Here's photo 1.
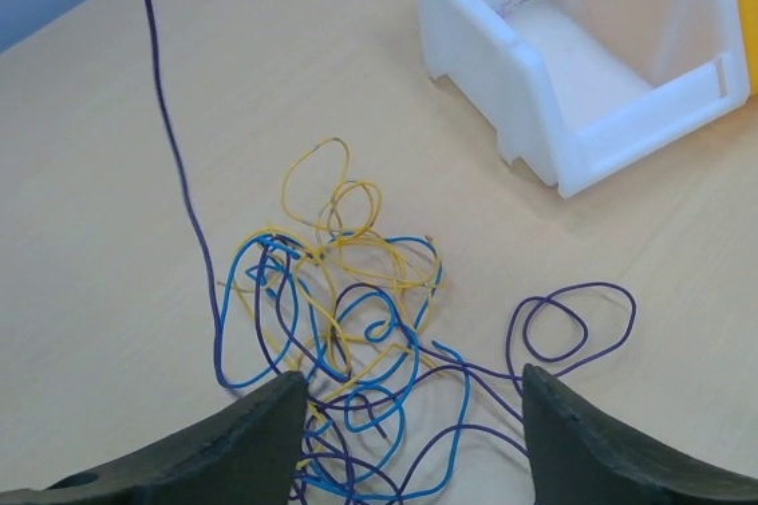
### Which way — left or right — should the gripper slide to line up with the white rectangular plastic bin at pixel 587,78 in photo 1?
Right.

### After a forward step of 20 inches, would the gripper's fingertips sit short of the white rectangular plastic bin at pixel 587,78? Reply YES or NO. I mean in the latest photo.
NO.

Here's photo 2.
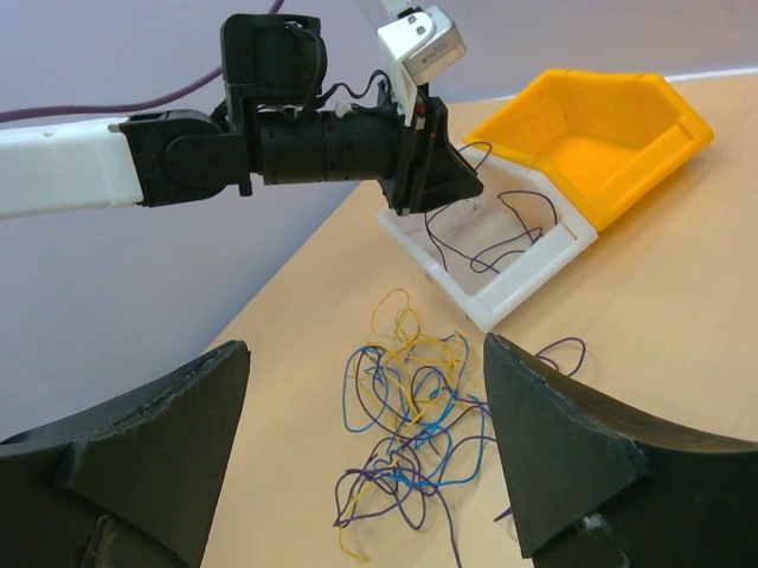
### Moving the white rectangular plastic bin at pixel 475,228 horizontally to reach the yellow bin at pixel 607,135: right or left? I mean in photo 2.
Right.

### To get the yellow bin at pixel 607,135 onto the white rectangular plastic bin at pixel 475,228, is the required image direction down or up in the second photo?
Down.

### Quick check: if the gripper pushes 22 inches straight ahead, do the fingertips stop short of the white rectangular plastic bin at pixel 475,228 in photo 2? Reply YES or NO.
NO.

